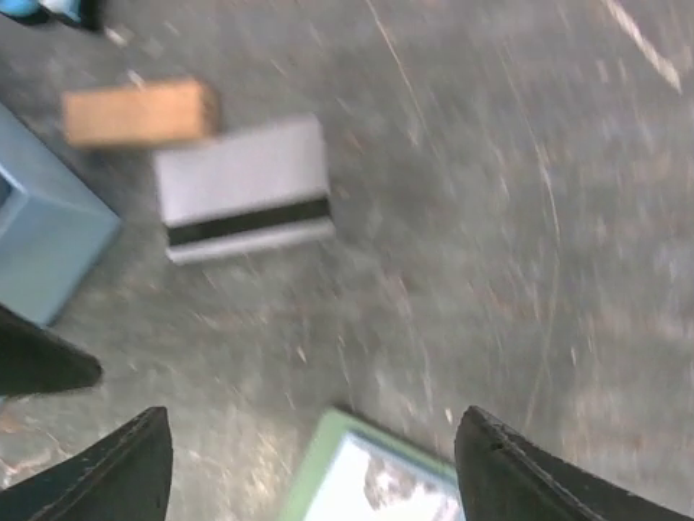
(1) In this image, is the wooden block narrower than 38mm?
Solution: yes
